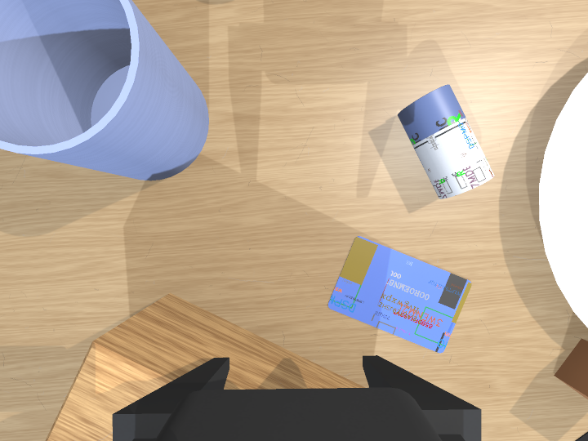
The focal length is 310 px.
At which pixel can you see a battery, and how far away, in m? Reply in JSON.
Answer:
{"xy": [445, 143], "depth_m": 0.177}

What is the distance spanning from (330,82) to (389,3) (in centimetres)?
6.6

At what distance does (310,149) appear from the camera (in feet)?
0.685

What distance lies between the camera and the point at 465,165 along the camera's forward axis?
176mm

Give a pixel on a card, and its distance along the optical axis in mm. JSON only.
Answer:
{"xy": [399, 294], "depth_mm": 210}

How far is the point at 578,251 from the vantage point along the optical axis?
19.7cm

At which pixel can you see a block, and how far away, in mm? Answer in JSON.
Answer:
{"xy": [169, 355], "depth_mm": 145}

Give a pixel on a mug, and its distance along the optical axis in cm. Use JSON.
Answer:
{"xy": [83, 79], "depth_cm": 19.0}

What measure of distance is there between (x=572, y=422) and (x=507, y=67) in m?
0.248

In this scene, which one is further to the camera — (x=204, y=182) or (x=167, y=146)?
(x=204, y=182)

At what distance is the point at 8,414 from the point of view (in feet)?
0.703

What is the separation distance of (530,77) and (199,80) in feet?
0.735

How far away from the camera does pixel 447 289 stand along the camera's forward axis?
209mm

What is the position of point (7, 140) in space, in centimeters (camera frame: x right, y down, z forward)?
(-11.7, -3.3, 12.5)

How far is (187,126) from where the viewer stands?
0.174 m

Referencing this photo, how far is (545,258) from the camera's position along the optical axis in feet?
0.687

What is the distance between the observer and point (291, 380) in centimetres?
17.5

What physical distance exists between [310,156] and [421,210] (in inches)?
3.32

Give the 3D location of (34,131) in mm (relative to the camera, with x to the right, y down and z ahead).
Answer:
(-129, -45, 153)
